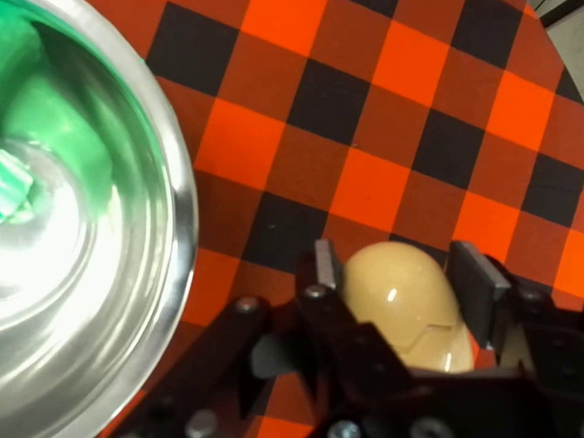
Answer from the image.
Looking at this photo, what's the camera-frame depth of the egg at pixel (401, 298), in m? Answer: About 0.144 metres.
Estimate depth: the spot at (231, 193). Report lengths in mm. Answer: Roughly 251 millimetres from the viewpoint.
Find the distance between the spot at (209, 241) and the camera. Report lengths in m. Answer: 0.249 metres, roughly.
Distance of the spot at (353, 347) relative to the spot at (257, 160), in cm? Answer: Around 17.2 centimetres.
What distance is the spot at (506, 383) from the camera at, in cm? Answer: 9.4 centimetres.
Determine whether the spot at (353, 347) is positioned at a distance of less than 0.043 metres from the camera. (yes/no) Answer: No
